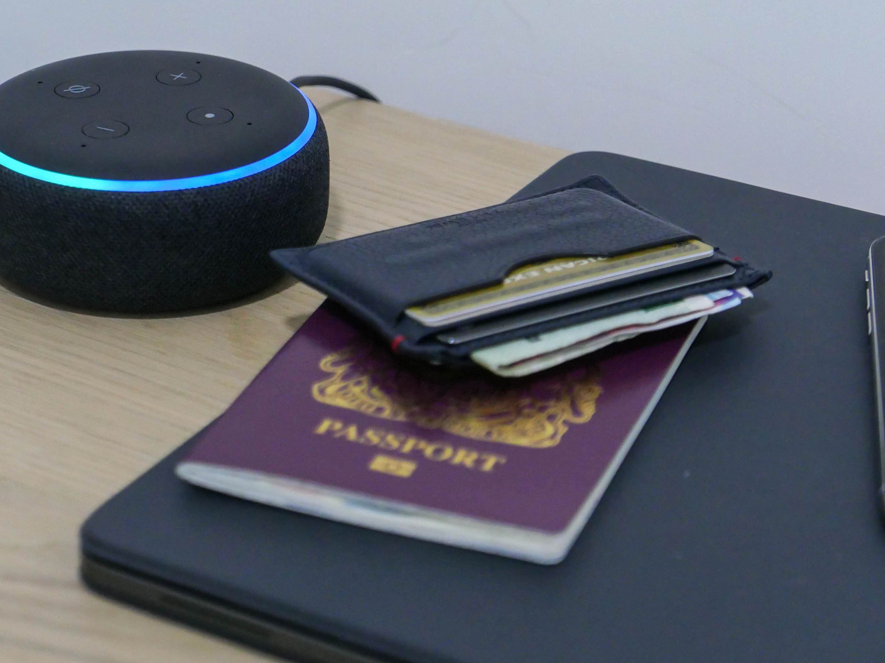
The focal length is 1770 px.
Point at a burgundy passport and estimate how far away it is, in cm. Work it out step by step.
Location: (433, 439)
Edges: (196, 444), (637, 434)
Span in the image = √((637 - 196)² + (444 - 434)²) = 441 px
True span ≈ 9.8 cm
Depth = focal length · true span / span in the image = 1770 · 9.8 / 441 = 39.3 cm
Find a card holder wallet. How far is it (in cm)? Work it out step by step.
Location: (488, 258)
Edges: (289, 272), (768, 272)
Span in the image = 768 - 289 = 479 px
True span ≈ 11.8 cm
Depth = focal length · true span / span in the image = 1770 · 11.8 / 479 = 43.6 cm
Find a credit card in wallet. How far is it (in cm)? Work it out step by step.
Location: (555, 283)
Edges: (409, 315), (713, 248)
Span in the image = √((713 - 409)² + (315 - 248)²) = 311 px
True span ≈ 7.4 cm
Depth = focal length · true span / span in the image = 1770 · 7.4 / 311 = 42.1 cm
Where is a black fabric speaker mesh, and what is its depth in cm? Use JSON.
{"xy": [141, 231], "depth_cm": 44.9}
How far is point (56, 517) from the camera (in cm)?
39.7
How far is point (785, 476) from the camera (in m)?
0.394
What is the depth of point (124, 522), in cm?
37.8
